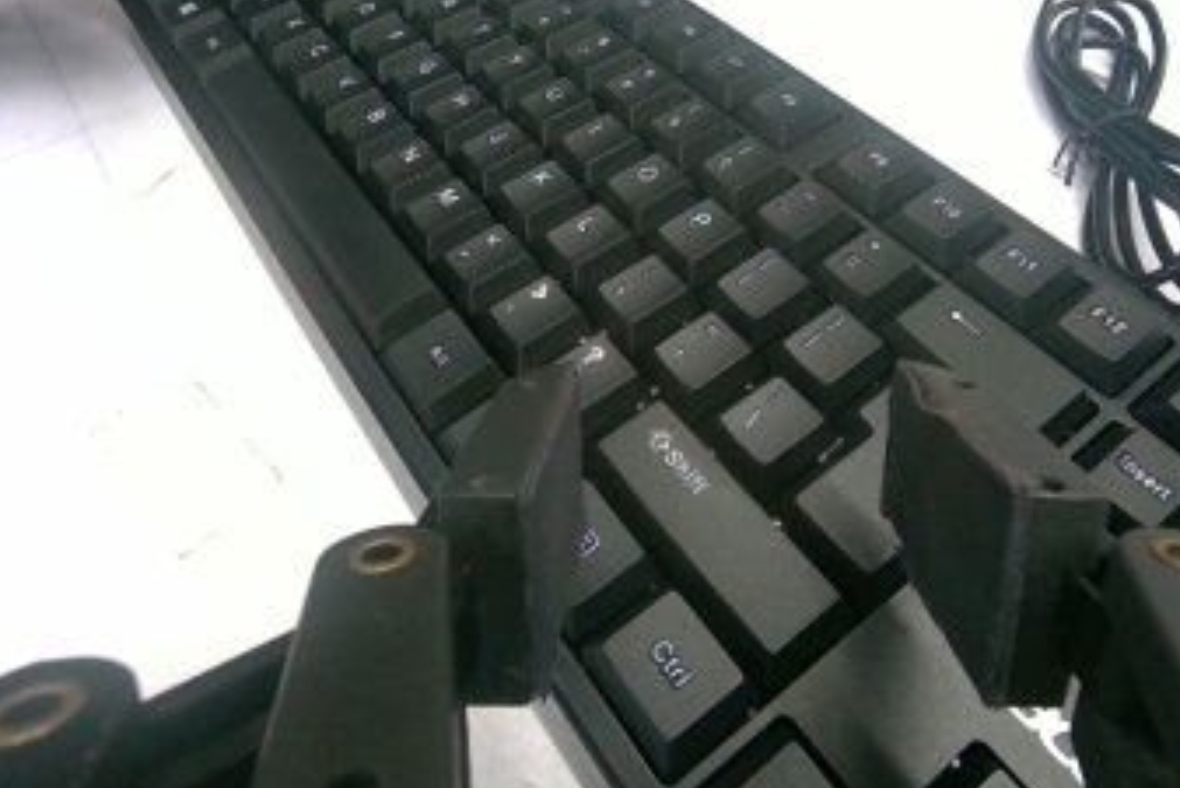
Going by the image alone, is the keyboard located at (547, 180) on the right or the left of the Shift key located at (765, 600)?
left
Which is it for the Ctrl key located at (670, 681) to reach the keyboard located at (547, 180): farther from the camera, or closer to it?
farther
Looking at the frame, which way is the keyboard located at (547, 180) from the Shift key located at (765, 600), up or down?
up
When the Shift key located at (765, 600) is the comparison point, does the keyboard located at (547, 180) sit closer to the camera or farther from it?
farther
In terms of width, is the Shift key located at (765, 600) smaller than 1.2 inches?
yes
